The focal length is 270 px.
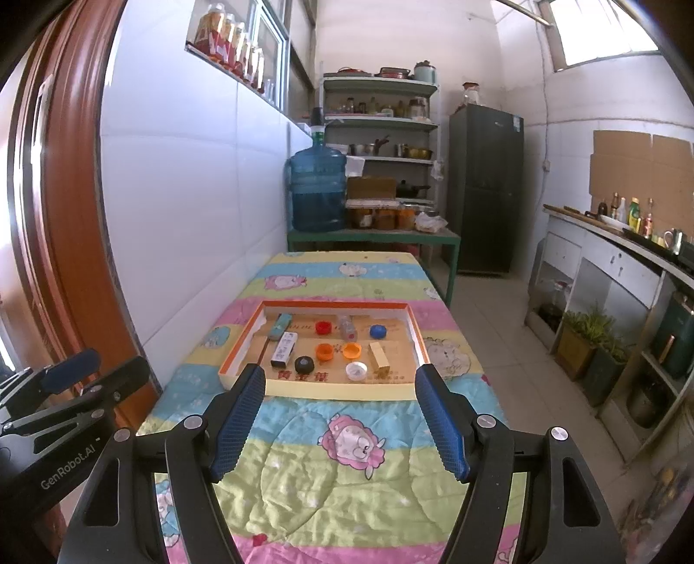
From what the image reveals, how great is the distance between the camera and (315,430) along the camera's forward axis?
300 mm

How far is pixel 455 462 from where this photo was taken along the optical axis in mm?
65

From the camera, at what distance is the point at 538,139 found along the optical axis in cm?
153.8

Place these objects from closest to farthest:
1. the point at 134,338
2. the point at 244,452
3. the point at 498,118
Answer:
the point at 244,452
the point at 134,338
the point at 498,118

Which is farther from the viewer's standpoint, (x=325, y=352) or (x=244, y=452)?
(x=325, y=352)

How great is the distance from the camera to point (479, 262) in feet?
6.90

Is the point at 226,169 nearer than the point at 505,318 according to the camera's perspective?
Yes

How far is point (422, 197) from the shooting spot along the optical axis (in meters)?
2.19

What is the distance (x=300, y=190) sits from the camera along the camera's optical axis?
115.4 centimetres

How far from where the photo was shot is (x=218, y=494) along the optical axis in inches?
8.10

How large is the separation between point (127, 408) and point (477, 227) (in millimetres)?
2348

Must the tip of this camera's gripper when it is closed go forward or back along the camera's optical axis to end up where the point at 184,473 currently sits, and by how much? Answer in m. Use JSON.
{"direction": "back", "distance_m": 0.079}

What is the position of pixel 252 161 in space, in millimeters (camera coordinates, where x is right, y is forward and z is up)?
(-270, 703, 412)

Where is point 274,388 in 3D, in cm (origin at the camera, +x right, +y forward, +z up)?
(-9.0, 33.8, -12.2)

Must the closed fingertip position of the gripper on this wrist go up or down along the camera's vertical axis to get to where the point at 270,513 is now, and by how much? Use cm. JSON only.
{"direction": "down", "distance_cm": 17.9}

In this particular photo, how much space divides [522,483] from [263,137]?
106.2 cm

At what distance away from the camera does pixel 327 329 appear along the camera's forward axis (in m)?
0.48

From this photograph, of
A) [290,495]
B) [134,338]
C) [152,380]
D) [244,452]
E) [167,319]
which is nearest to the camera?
[290,495]

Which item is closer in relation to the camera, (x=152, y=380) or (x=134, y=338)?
(x=134, y=338)

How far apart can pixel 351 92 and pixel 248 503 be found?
2764 mm

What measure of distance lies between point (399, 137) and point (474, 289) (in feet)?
4.98

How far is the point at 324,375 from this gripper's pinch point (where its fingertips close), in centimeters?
27.2

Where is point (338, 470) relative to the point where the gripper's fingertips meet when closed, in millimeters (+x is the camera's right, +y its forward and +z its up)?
(-5, 120, -153)

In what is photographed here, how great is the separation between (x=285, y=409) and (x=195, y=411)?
0.13m

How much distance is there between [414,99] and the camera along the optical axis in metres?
1.95

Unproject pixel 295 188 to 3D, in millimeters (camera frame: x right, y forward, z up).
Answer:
(-214, 1152, 502)

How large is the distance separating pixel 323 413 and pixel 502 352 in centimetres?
126.0
